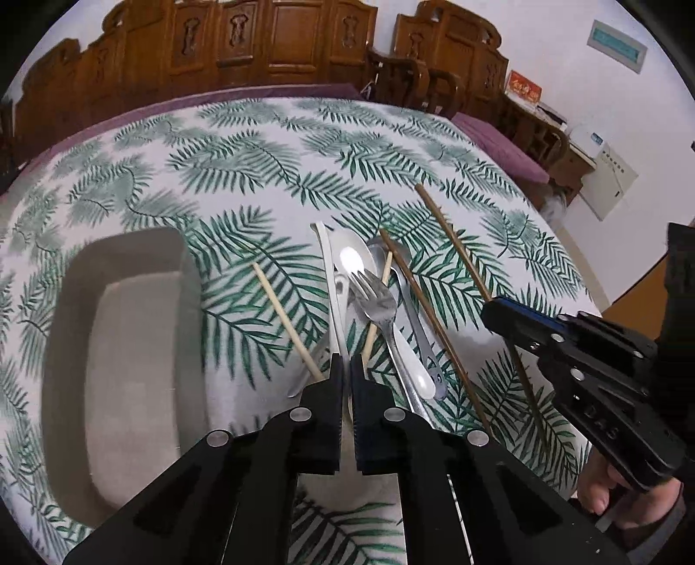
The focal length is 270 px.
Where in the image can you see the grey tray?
[130, 348]

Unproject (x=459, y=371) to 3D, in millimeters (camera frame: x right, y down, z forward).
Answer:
(93, 63, 201)

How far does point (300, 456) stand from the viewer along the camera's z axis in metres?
0.07

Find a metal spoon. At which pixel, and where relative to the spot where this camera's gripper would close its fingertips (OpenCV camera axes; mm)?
(382, 257), offset (34, -71, 120)

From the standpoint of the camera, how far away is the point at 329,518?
12.9 cm

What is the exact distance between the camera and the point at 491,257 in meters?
0.29

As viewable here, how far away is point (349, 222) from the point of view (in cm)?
27.0

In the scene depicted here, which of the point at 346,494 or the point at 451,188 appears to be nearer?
the point at 346,494

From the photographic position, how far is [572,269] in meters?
0.33

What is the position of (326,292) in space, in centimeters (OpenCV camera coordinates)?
(-1.7, -0.2, 22.0)

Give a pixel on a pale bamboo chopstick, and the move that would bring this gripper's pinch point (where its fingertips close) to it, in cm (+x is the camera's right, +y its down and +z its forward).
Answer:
(371, 338), offset (1.8, -0.3, 6.7)

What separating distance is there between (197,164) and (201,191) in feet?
0.23

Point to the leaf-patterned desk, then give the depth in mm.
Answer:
[261,152], 323 mm

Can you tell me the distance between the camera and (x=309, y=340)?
196mm

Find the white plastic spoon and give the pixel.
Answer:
(335,300)

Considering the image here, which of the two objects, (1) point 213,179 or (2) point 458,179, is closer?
(1) point 213,179

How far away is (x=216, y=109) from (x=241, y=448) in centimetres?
60.2

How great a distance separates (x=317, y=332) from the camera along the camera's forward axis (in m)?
0.20

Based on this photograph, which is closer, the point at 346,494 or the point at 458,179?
the point at 346,494

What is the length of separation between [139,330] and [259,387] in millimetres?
113

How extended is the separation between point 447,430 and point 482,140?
1.03m

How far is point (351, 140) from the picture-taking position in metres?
0.38
